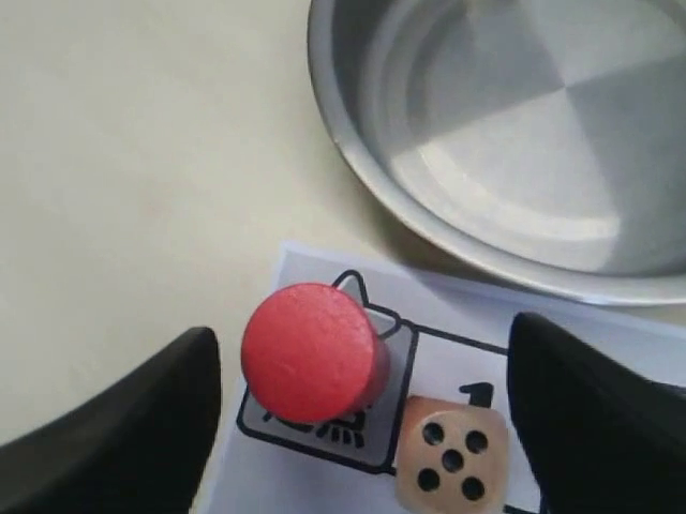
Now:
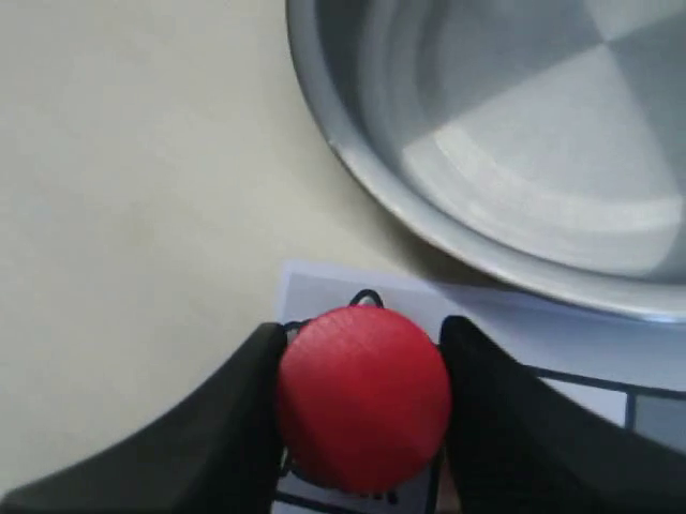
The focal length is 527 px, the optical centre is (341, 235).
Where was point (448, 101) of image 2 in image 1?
[434, 121]
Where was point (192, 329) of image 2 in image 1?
[198, 293]
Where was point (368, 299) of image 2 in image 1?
[351, 278]
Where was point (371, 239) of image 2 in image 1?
[359, 230]
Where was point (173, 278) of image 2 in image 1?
[184, 249]
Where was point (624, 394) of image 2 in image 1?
hidden
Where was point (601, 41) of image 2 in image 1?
[563, 85]
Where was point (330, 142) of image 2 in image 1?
[335, 141]
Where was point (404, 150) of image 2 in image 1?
[393, 160]
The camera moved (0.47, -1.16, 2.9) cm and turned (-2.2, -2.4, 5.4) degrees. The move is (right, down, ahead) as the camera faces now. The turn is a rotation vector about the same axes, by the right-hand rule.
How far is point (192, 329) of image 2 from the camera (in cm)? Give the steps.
Same point in image 1: (198, 293)
Lens distortion: small
Corrected for the turn = (198, 293) rotated by (2.2, 2.4, -5.4) degrees = (227, 284)
Shift in y = 284 - 329 = -45 px
Pixels from centre = 284 - 235 = 49 px
Depth = (focal length * move down - pixels from centre * move ahead) / shift = (527 * (-1.16) - 49 * 2.9) / (-45) = (-611.32 - 142.1) / (-45) = -753.42 / (-45) = 16.7 cm
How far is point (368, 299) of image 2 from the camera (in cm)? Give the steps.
Same point in image 1: (351, 278)
Lens distortion: small
Corrected for the turn = (351, 278) rotated by (2.2, 2.4, -5.4) degrees = (376, 256)
Shift in y = 256 - 299 = -43 px
Pixels from centre = 256 - 235 = 21 px
Depth = (focal length * move down - pixels from centre * move ahead) / shift = (527 * (-1.16) - 21 * 2.9) / (-43) = (-611.32 - 60.9) / (-43) = -672.22 / (-43) = 15.6 cm
